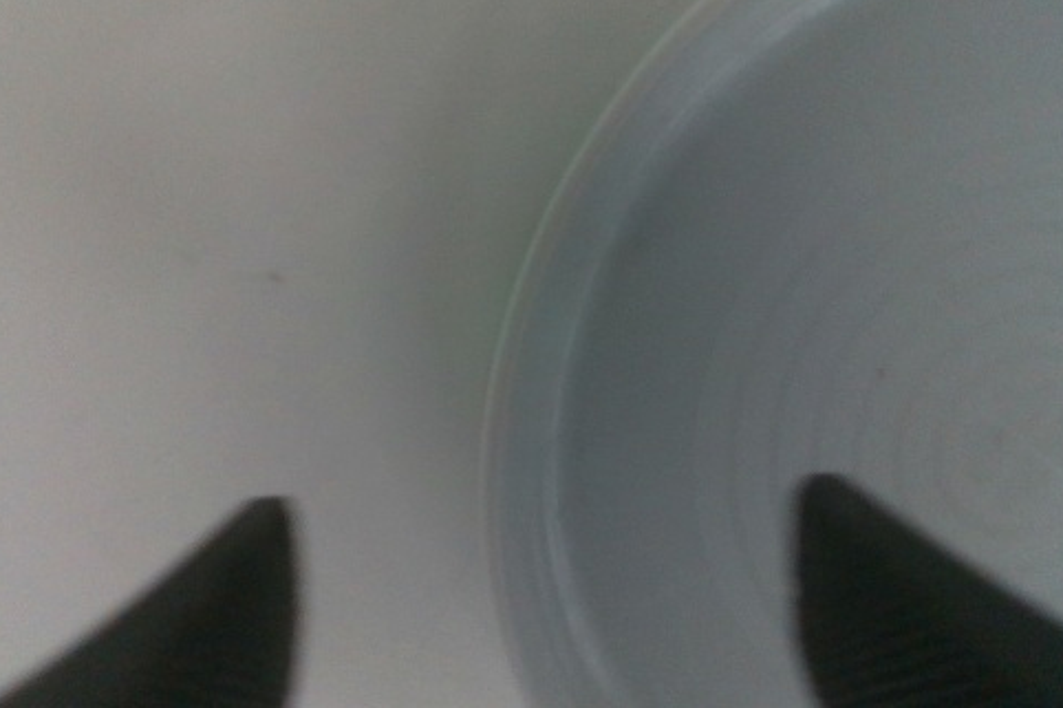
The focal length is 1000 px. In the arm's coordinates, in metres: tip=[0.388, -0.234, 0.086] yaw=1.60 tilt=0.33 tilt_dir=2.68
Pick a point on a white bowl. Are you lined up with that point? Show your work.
White bowl: at (878, 274)
Where the gripper would land: (509, 462)
Error right in the picture ≈ 0.068 m
Error up in the picture ≈ 0.028 m
Picture right, in the arm's axes = (cos(yaw), sin(yaw)) = (cos(1.60), sin(1.60)) = (-0.029, 1.000)
Picture up, in the arm's axes = (-sin(yaw), cos(yaw)) = (-1.000, -0.029)
Move = error right · picture right + error up · picture up = 0.068 · (-0.029, 1.000) + 0.028 · (-1.000, -0.029) = (-0.030, 0.067) m
New position = tip + move = (0.388, -0.234) + (-0.030, 0.067) = (0.358, -0.167) m
Distance to move = √((-0.030)² + 0.067²) = 0.073 m
Lined up (within 0.02 m)? 0.073 ≥ 0.02, so no
